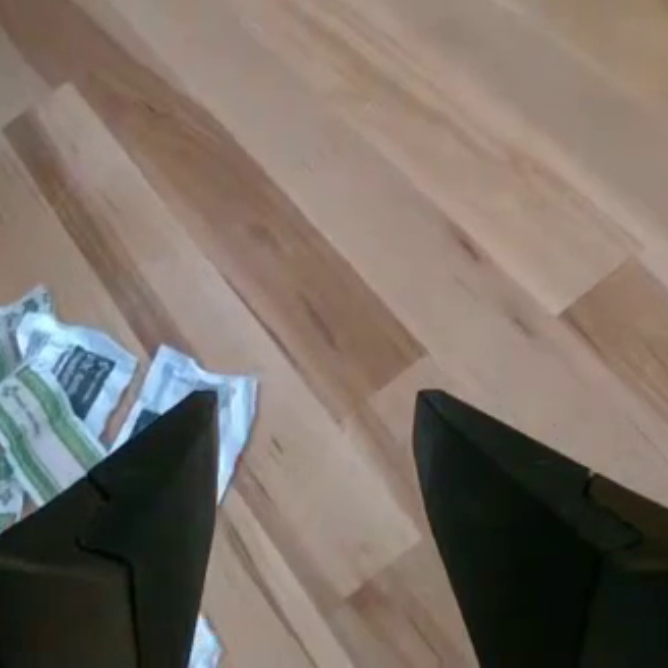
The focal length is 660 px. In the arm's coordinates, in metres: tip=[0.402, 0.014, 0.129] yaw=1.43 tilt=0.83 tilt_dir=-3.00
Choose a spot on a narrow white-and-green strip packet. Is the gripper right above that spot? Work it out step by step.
Narrow white-and-green strip packet: pixel (53, 451)
Going straight down, the gripper lands at: (402, 514)
Gap right in the image: about -0.134 m
Gap up in the image: about 0.026 m
Image right, in the arm's axes = (cos(yaw), sin(yaw)) = (cos(1.43), sin(1.43)) = (0.140, 0.990)
Image up, in the arm's axes = (-sin(yaw), cos(yaw)) = (-0.990, 0.140)
Move = gap right * image right + gap up * image up = -0.134 * (0.140, 0.990) + 0.026 * (-0.990, 0.140) = (-0.044, -0.129) m
Goal = tip + move = (0.402, 0.014) + (-0.044, -0.129) = (0.358, -0.115) m
Distance to move = sqrt((-0.044)^2 + (-0.129)^2) = 0.136 m
Lined up (within 0.02 m)? 0.136 >= 0.02, so no
